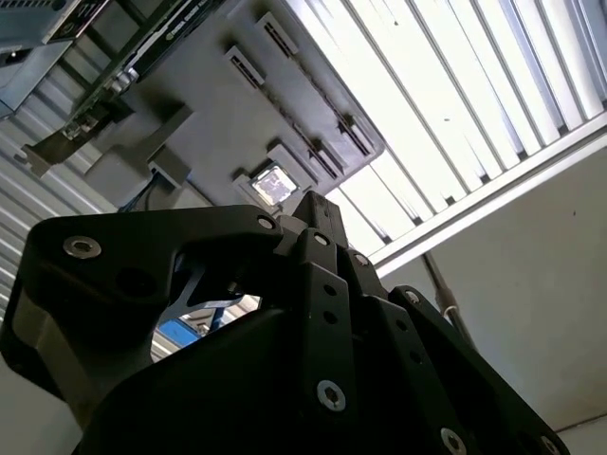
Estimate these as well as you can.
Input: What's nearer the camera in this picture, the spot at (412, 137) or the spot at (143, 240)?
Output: the spot at (143, 240)
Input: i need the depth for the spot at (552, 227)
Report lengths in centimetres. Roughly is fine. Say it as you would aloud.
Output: one hundred eighteen centimetres
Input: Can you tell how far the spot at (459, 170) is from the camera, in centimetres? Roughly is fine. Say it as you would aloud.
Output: thirty-eight centimetres
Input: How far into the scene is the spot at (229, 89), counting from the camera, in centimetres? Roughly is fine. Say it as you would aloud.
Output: thirty-three centimetres
